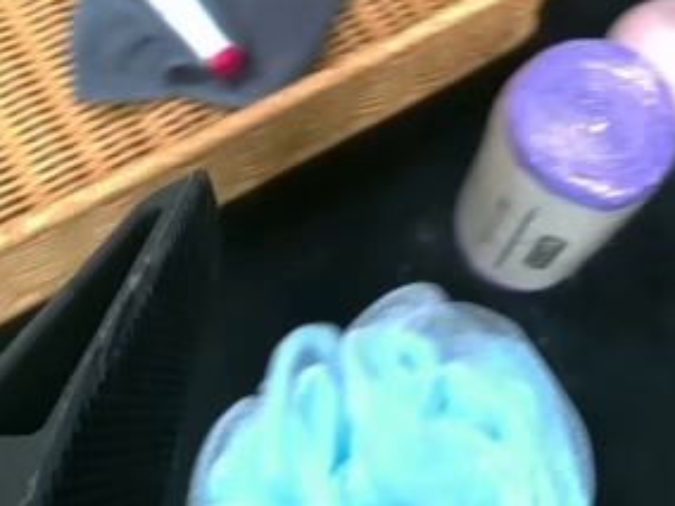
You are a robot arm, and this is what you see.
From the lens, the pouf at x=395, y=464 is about 23 centimeters away.
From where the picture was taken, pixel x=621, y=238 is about 36 centimeters away.
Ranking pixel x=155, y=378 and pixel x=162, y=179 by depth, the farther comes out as pixel x=162, y=179.
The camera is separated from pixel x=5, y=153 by 35 centimeters.
